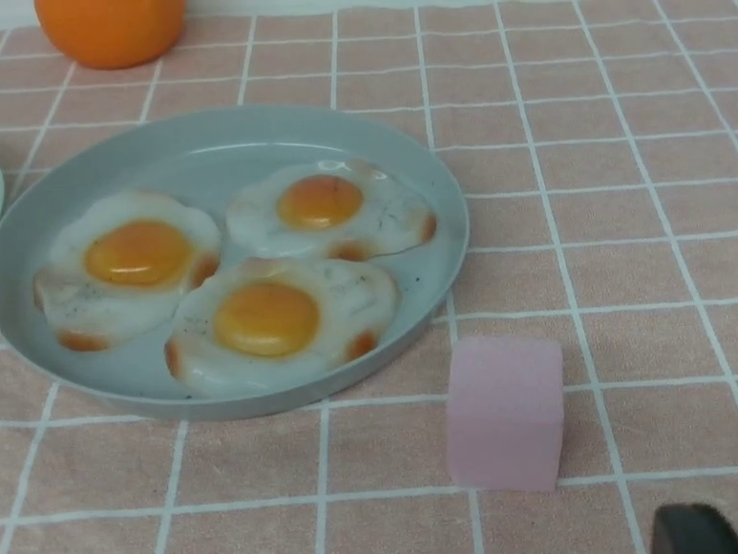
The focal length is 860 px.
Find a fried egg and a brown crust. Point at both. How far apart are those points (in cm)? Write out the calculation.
Fried egg: at (135, 254), depth ≈ 34.4 cm
Brown crust: at (80, 342), depth ≈ 31.8 cm
Difference across the image ≈ 3.7 cm
Depth difference = 34.4 − 31.8 = 2.6 cm
Total distance = √(difference across the image² + depth difference²) = √(3.7² + 2.6²) = 4.5 cm
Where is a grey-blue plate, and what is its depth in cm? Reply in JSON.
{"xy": [195, 156], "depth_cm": 39.9}
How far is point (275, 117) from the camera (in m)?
0.40
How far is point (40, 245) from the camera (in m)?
0.35
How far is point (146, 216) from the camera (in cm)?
36.3
